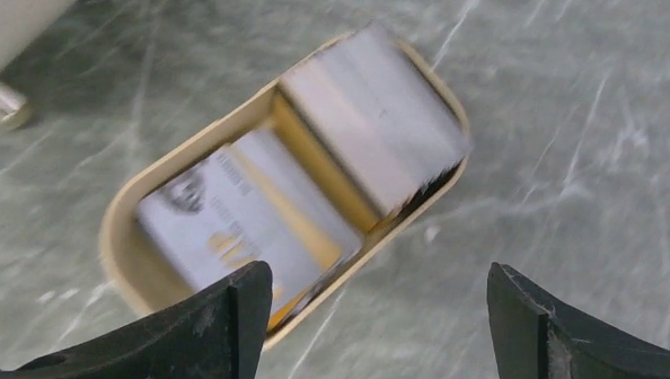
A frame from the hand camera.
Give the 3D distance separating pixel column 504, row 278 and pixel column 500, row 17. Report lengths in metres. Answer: It's about 0.271 m.
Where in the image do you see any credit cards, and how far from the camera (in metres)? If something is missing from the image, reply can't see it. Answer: column 238, row 216, 0.259 m
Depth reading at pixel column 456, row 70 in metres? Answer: 0.323 m from the camera.
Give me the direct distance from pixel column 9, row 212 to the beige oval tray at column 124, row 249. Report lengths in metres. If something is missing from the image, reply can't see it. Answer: It's about 0.079 m.
